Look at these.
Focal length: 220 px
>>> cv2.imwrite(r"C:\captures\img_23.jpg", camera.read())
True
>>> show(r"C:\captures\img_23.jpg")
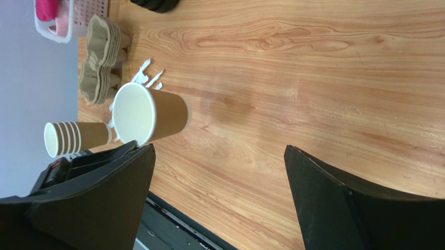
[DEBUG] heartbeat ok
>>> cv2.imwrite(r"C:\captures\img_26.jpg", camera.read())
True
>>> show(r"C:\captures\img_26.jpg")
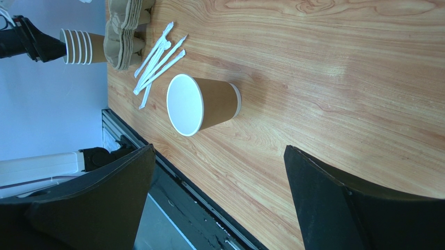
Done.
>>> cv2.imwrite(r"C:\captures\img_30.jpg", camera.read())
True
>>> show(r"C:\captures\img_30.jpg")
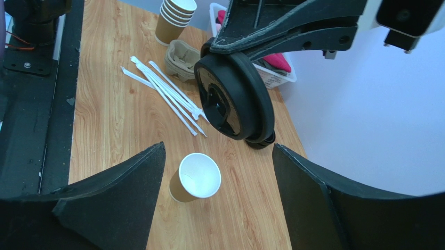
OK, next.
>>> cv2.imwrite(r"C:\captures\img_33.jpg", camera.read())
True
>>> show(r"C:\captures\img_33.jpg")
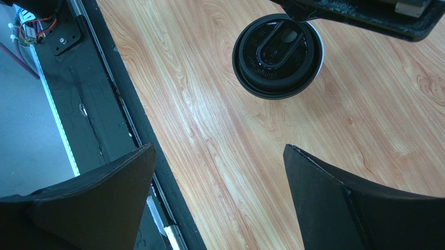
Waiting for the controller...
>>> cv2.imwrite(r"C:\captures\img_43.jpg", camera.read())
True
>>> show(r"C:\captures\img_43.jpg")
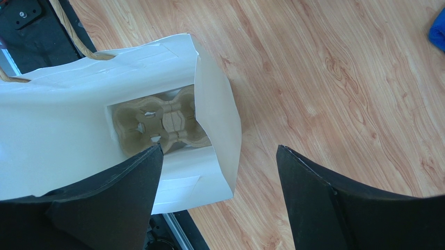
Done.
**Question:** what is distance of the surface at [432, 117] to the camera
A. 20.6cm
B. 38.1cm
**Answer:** B

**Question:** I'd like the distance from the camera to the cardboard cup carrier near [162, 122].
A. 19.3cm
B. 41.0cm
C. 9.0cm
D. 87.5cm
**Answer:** B

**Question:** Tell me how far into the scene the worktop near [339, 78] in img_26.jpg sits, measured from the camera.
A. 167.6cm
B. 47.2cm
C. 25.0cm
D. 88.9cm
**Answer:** C

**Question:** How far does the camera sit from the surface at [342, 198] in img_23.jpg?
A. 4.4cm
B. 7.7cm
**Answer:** B

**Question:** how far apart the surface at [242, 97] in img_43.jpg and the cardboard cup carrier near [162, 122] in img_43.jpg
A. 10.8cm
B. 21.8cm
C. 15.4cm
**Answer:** C

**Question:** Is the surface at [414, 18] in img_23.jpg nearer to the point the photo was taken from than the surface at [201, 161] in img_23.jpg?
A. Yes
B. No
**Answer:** A

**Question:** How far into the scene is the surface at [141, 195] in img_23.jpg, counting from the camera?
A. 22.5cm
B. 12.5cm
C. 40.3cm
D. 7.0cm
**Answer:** B

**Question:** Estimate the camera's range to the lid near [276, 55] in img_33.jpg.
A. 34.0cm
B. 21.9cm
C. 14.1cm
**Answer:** B

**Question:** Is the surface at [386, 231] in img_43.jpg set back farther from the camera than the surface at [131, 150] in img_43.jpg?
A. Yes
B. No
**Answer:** B

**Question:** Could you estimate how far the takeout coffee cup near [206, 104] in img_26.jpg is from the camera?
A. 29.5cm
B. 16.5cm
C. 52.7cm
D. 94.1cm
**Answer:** A

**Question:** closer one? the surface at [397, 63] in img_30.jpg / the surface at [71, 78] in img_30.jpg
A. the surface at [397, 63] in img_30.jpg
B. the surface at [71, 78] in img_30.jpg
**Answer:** B

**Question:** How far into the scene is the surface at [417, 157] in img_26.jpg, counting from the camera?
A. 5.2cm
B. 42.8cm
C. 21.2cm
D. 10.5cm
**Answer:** C

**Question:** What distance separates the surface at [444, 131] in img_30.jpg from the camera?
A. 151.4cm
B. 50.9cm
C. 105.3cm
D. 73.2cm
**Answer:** B

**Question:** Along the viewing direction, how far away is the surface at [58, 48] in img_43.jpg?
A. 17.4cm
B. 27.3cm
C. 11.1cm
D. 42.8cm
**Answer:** D

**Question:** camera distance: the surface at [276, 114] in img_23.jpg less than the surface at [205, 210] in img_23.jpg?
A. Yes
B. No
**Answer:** A

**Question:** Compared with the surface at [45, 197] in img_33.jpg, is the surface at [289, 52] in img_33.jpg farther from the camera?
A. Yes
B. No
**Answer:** A

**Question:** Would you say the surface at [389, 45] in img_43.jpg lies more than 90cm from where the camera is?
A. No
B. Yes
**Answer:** A

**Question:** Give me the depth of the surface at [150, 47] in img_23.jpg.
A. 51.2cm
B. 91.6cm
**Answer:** A

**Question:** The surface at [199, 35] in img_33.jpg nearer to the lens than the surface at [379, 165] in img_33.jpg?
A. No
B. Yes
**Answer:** A

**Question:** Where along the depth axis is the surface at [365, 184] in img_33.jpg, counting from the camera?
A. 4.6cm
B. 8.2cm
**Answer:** B

